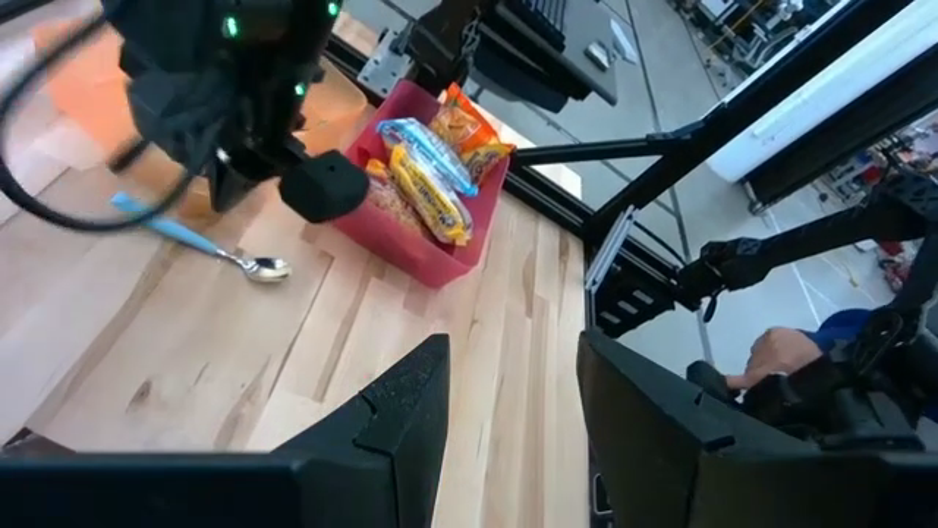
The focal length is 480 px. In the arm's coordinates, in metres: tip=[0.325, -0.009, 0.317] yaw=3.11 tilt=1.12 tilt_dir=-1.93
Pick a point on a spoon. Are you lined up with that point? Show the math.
Spoon: pixel (266, 270)
Where the gripper would land if lowered straight down: below the image
Error right in the image ≈ -0.034 m
Error up in the image ≈ 0.226 m
Image right, in the arm's axes = (cos(yaw), sin(yaw)) = (cos(3.11), sin(3.11)) = (-1.000, 0.032)
Image up, in the arm's axes = (-sin(yaw), cos(yaw)) = (-0.032, -1.000)
Move = error right × image right + error up × image up = -0.034 × (-1.000, 0.032) + 0.226 × (-0.032, -1.000) = (0.027, -0.227) m
Goal = tip + move = (0.325, -0.009) + (0.027, -0.227) = (0.352, -0.236) m
Distance to move = √(0.027² + (-0.227)²) = 0.229 m
Lined up (within 0.02 m)? 0.229 ≥ 0.02, so no
